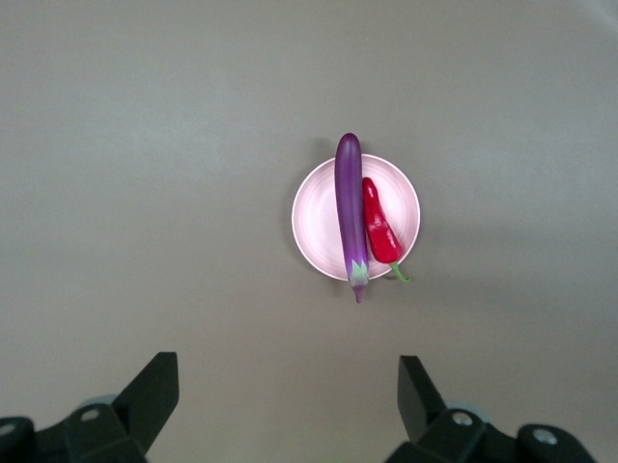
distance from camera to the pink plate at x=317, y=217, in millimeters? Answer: 591 mm
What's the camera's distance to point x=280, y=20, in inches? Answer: 21.9 in
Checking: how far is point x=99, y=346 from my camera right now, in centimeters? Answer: 63.1 cm
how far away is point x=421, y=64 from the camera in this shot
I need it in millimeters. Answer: 568 mm
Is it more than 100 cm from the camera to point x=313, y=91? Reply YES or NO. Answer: NO
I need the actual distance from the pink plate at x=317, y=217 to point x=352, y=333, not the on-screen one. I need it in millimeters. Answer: 207 mm
